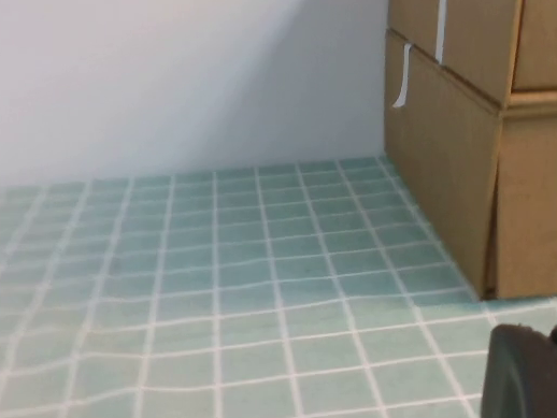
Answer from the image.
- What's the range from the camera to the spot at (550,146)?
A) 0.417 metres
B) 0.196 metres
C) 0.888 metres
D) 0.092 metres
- A
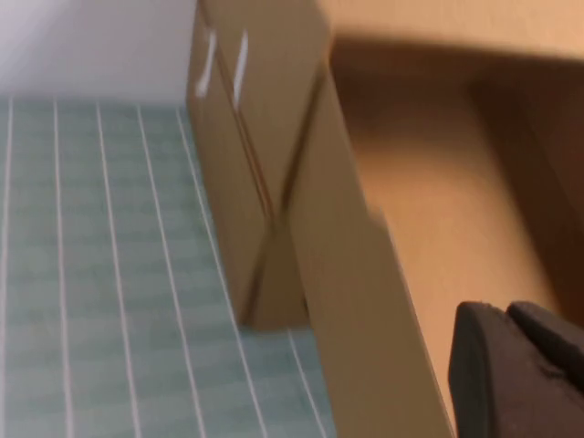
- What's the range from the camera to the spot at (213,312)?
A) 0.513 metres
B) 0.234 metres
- A
